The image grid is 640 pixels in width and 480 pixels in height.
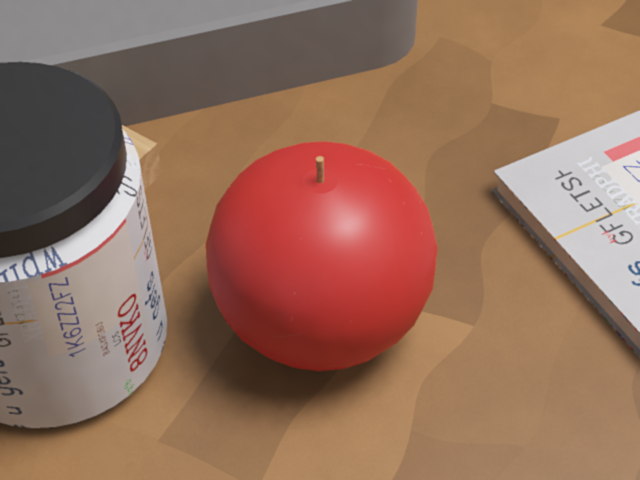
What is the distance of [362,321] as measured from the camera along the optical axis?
38.9cm

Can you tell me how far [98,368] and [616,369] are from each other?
18.7cm

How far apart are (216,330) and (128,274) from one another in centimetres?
7.0

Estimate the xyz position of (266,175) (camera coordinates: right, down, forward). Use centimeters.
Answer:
(-1.8, -2.2, 39.9)

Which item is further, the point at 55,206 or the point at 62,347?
the point at 62,347

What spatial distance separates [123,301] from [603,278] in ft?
0.59

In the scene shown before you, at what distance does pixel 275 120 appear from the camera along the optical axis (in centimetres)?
52.4

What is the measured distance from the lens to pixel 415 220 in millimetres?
399

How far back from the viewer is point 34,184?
35.1cm

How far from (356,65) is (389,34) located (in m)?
0.02

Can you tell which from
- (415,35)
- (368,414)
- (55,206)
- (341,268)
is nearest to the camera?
(55,206)

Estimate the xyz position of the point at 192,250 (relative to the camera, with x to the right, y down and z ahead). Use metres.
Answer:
(-0.051, 0.004, 0.474)

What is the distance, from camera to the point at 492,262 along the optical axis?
0.47 metres

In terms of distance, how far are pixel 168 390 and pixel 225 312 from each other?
0.04 meters

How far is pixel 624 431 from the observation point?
41.5cm

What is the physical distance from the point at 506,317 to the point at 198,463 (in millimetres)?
129

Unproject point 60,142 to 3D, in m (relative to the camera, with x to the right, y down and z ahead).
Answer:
(-0.080, -0.030, 0.363)

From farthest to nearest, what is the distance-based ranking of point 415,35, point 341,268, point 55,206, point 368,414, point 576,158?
point 415,35
point 576,158
point 368,414
point 341,268
point 55,206

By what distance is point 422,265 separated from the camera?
399 millimetres

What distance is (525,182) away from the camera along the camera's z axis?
0.48 metres

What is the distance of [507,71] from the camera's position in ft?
1.78
